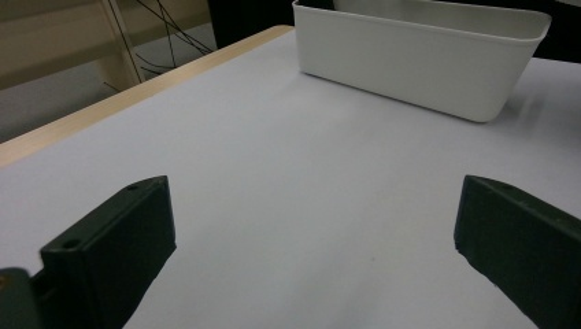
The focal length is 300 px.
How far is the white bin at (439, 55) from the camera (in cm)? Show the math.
True size ≈ 26.1 cm
Opposite edges: (297, 45), (524, 68)
Size in the image = √((524 - 297)² + (68 - 45)²) = 228 px
Distance = focal length · true size / size in the image = 300 · 26.1 / 228 = 34.3 cm
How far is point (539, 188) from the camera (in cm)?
26.4
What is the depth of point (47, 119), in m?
1.638
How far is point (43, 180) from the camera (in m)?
0.289
